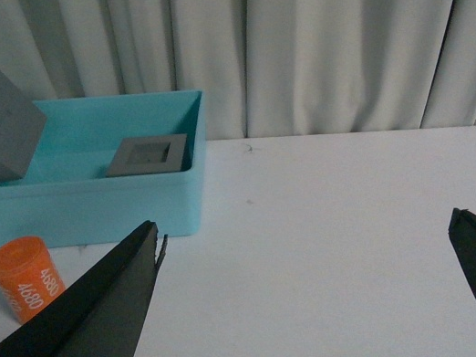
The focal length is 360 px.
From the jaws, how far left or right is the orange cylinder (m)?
The sideways correction needed to align the end effector with the orange cylinder is 0.223 metres left.
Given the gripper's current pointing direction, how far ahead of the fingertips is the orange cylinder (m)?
Looking down the gripper's axis, the fingertips are behind the orange cylinder by 0.147 metres.
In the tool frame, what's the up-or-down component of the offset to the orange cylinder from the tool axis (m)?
The up/down offset of the orange cylinder from the tool axis, in the gripper frame, is 0.190 metres down.
